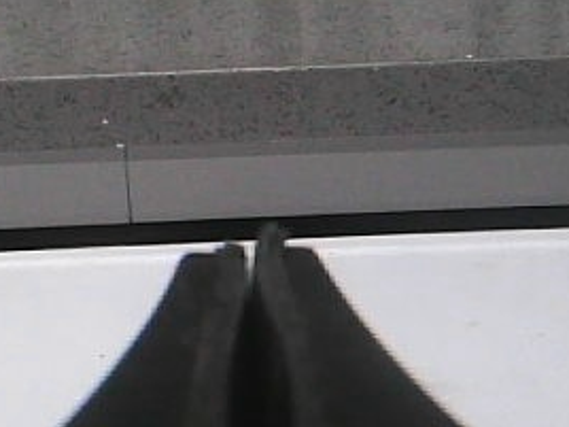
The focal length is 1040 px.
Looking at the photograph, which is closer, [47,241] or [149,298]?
[149,298]

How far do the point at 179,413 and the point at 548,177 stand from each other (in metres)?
0.487

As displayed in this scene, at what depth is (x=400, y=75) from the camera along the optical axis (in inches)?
19.95

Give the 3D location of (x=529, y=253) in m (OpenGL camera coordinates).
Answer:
(0.122, -0.019, -0.533)

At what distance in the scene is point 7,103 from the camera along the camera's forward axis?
50.4cm

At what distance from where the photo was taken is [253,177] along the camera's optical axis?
0.546 metres

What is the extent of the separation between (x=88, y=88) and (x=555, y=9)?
0.264 m

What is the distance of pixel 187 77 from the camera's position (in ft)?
1.649

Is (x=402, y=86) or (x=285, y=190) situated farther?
(x=285, y=190)

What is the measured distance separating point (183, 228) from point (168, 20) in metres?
0.121

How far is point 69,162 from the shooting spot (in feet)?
1.759

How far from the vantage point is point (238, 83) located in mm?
506

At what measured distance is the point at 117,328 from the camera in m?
0.482

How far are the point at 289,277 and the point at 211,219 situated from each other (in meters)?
0.446

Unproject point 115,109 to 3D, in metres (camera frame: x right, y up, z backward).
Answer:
(-0.083, 0.051, -0.509)

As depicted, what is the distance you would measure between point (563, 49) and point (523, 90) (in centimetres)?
2.9

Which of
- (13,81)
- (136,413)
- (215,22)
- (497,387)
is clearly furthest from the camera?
(215,22)

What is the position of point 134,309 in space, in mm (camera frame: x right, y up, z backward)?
(-70, -44, -496)

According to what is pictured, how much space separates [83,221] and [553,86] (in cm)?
25.1

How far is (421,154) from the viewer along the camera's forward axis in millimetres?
542

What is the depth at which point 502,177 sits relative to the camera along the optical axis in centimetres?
55.0

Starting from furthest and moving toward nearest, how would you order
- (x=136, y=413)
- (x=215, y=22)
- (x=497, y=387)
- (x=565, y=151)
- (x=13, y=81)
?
(x=215, y=22), (x=565, y=151), (x=13, y=81), (x=497, y=387), (x=136, y=413)

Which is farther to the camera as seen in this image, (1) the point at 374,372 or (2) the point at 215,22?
(2) the point at 215,22
